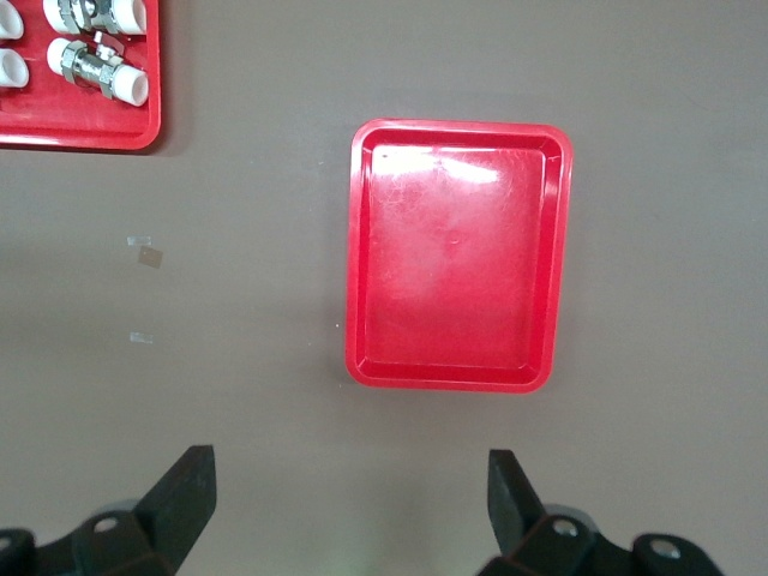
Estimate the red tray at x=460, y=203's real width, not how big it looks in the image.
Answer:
About 10.2 inches.
